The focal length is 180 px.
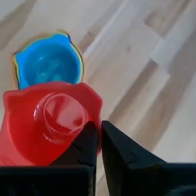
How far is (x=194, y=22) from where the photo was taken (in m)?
0.31

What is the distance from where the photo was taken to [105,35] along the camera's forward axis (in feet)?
0.90

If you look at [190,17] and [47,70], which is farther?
[190,17]

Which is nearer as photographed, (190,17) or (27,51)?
(27,51)

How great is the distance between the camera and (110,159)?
0.08 m

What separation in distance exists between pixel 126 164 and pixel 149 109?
0.23 metres

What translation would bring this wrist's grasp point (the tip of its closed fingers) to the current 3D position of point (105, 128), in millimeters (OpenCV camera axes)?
(3, -3, -18)

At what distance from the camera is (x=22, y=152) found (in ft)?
0.36

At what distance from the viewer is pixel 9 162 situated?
113 mm

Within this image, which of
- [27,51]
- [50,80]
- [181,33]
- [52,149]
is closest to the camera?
[52,149]

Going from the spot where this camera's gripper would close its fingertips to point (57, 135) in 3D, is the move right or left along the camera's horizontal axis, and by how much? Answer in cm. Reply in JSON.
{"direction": "left", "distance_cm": 2.8}

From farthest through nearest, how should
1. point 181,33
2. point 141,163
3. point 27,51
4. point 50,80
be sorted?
point 181,33 → point 50,80 → point 27,51 → point 141,163

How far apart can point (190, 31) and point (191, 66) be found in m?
0.06

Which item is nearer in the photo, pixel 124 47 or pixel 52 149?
pixel 52 149

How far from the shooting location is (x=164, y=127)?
287mm

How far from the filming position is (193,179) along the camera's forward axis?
3.6 centimetres

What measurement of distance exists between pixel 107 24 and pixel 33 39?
0.380 feet

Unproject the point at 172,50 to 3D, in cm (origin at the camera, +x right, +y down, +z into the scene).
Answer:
(12.1, -7.7, 29.7)

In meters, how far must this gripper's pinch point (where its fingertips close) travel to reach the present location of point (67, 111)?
0.02

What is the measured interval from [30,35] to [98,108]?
0.20 metres

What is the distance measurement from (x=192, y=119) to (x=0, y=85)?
302 millimetres

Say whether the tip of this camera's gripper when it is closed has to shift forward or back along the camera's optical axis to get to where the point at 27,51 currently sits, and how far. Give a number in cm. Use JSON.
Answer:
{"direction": "forward", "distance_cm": 7.7}

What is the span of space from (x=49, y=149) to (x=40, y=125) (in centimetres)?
1.7

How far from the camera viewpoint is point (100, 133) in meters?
0.09

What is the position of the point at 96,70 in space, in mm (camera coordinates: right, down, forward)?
(-3, -42, 269)

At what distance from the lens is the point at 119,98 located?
27.4 cm

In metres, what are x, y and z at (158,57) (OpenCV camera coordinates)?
(0.095, -0.064, 0.291)
